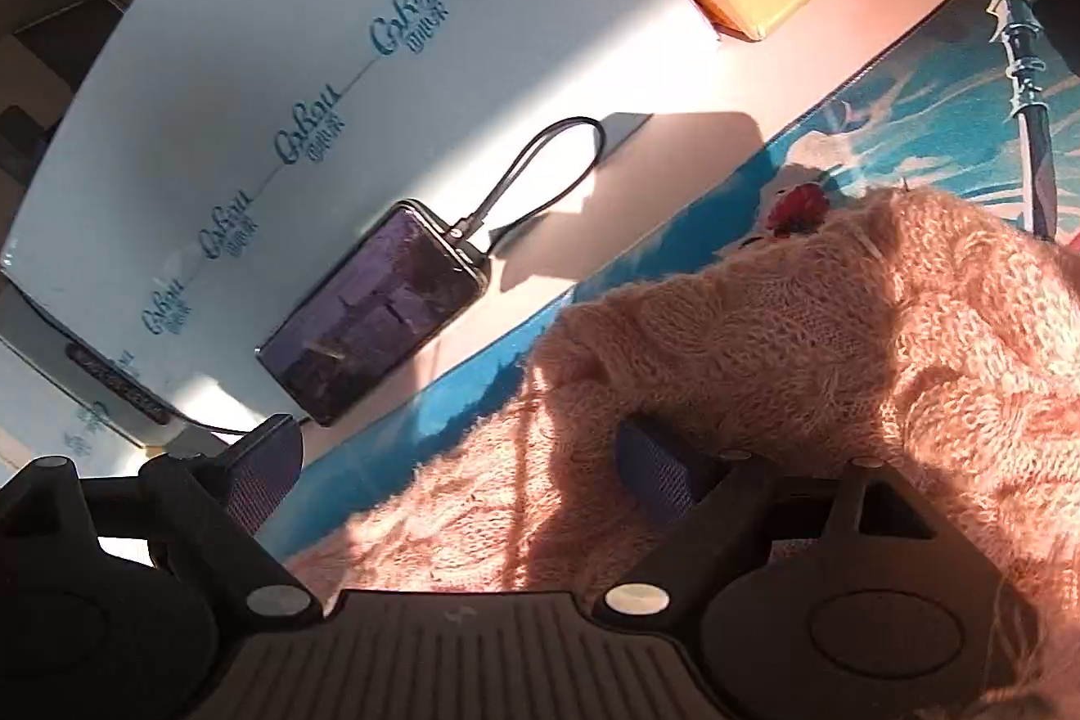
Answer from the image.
How much is the width of the phone in m? No need to be exact.
Answer: 0.07 meters
Of the two, the mat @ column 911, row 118 and the phone, which one is farther back?
Answer: the phone
